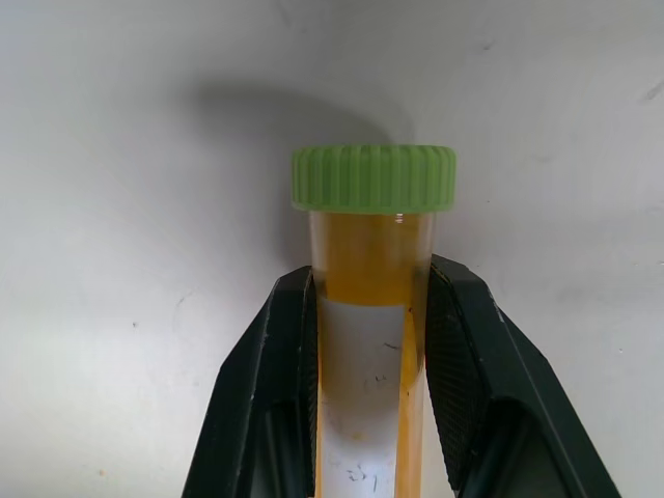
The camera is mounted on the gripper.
> Is point x=149, y=325 more distant from the camera than 7 centimeters? Yes or no?
Yes
> Is the yellow test tube at pixel x=371, y=243 more distant from the camera than 10 centimeters? Yes or no?
No
> Is point x=256, y=391 more distant from the camera than 3 centimeters? Yes or no?
Yes
> Is point x=180, y=332 more distant from the camera than 4.7 centimeters? Yes or no?
Yes
> Is point x=500, y=185 more distant from the camera than 4 centimeters? Yes or no?
Yes
> Is point x=402, y=113 more distant from the camera than 19 centimeters? Yes or no?
No
> is point x=469, y=458 behind point x=154, y=155 depth-wise
Yes or no?
No
> dist point x=402, y=113 to the yellow test tube at pixel x=371, y=243?
3.4 centimeters
